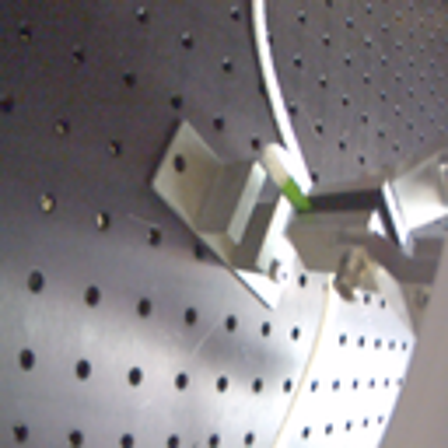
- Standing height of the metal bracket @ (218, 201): 3 centimeters
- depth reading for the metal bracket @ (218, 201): 16 centimeters
